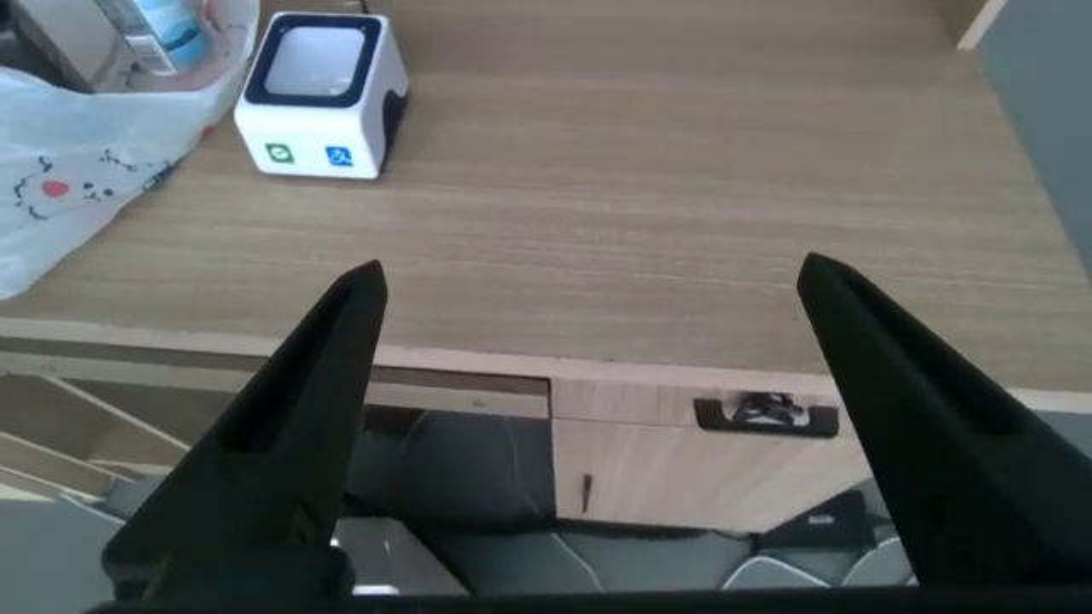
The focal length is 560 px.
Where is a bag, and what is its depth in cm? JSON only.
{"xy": [77, 171], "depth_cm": 37.4}
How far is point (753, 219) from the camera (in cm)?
40.9
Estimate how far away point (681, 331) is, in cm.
36.3
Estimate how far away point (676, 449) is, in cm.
58.9
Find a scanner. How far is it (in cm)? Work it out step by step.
Position in the image: (321, 115)
Edge pixels: (242, 90), (404, 99)
Span in pixels = sqrt((404 - 242)**2 + (99 - 90)**2) = 162 px
True span ~ 11.7 cm
Distance = focal length * true span / span in pixels = 560 * 11.7 / 162 = 40.4 cm
